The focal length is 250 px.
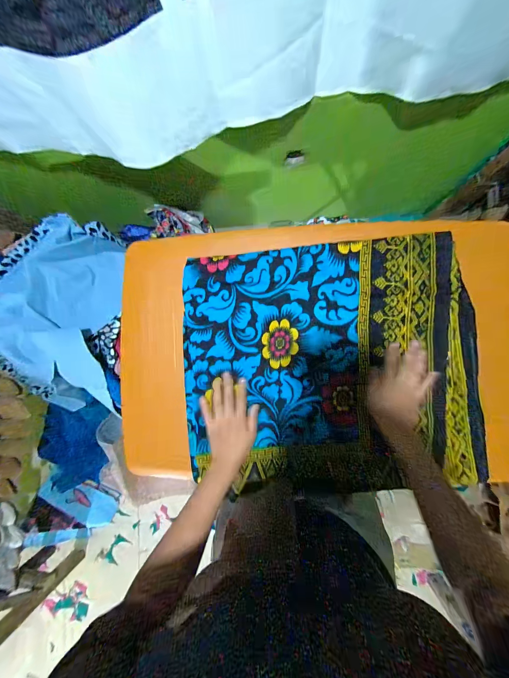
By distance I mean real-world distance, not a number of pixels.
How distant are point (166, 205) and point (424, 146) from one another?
88.6 cm

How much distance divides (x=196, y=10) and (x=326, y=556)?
84.9 centimetres

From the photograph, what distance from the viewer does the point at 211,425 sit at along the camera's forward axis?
1.490ft

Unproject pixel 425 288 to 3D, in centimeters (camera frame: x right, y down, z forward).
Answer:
(29.6, -8.7, 43.8)

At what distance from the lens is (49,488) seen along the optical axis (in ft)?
4.05

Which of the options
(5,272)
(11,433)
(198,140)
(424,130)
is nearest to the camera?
(198,140)

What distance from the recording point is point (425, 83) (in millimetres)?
504

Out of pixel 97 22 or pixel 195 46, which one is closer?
pixel 97 22

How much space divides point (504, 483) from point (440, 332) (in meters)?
0.66

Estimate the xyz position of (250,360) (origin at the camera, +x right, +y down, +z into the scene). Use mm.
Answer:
(-7, 41, 476)

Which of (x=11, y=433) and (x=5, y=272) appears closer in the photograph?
(x=5, y=272)

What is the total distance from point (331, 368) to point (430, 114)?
0.82 metres

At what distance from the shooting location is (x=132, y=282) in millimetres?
560

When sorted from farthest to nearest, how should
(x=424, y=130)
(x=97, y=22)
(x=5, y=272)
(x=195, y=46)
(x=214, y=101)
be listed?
(x=424, y=130) > (x=5, y=272) > (x=214, y=101) > (x=195, y=46) > (x=97, y=22)

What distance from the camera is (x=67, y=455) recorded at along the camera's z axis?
4.068ft

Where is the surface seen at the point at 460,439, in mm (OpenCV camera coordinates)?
(362, 176, 445)

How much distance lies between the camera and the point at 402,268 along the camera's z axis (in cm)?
44.8

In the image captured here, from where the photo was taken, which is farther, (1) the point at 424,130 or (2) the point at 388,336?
(1) the point at 424,130

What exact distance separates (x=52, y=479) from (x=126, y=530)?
1.428 feet

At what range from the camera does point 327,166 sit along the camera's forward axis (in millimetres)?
917

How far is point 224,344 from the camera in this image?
47.2cm

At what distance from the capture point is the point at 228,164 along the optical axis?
2.965 ft

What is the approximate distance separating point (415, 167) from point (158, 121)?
0.80 meters
